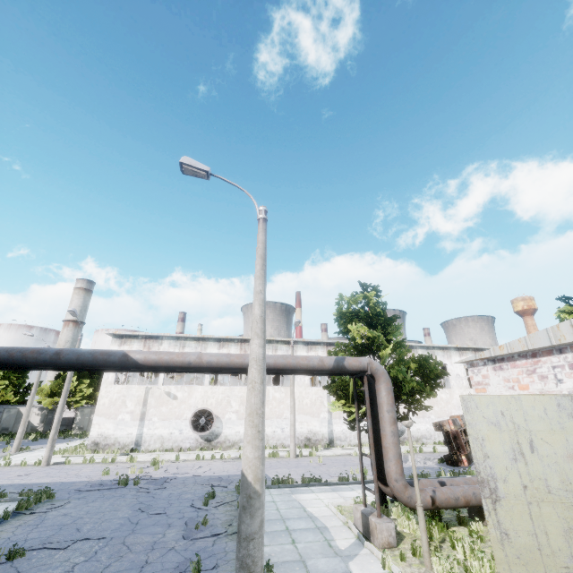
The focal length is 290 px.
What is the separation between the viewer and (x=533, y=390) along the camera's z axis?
6.92 metres

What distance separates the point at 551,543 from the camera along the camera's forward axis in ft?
15.5

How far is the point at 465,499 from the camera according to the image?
9086 mm

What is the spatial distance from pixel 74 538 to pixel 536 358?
1388 centimetres

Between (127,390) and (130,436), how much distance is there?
374 cm

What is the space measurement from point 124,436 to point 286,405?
1418 centimetres

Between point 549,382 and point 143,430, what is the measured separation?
27543 millimetres

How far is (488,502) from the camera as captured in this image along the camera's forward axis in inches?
199

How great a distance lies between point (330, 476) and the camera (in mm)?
16219

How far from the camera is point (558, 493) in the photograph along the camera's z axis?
495 cm

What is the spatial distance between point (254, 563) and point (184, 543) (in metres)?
4.93

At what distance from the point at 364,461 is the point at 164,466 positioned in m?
13.8

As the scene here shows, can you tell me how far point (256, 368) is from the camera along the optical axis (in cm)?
635

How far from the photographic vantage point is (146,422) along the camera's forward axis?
24812mm

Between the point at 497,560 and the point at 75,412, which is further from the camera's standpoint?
the point at 75,412

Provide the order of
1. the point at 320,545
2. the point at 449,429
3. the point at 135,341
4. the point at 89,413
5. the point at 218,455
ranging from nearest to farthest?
the point at 320,545 < the point at 449,429 < the point at 218,455 < the point at 135,341 < the point at 89,413

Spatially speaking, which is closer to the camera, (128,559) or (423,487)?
(128,559)

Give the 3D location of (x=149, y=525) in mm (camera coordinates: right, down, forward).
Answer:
(-4673, 8113, 9742)

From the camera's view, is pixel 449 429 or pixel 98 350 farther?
pixel 449 429

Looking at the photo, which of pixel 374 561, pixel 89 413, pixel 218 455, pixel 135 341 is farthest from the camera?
pixel 89 413

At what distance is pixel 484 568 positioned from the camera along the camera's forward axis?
266 inches

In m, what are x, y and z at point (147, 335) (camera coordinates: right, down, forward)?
(-13.27, 4.65, 27.31)

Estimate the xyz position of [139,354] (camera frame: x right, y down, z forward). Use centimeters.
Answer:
(-460, 211, 895)
